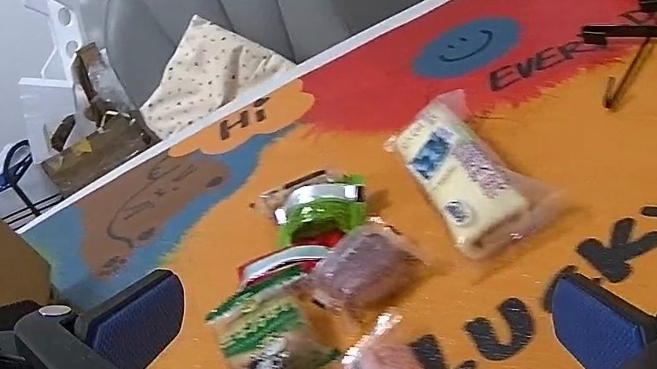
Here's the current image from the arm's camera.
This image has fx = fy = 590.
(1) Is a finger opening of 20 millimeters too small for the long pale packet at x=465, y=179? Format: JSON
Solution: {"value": true}
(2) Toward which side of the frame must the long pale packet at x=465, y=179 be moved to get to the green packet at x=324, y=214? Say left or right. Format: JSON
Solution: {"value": "left"}
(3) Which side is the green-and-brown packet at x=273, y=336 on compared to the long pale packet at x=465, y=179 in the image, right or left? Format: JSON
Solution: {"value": "left"}
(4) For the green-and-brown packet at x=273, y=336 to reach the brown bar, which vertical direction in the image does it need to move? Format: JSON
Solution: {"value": "up"}
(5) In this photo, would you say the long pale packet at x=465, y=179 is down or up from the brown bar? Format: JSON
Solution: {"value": "up"}
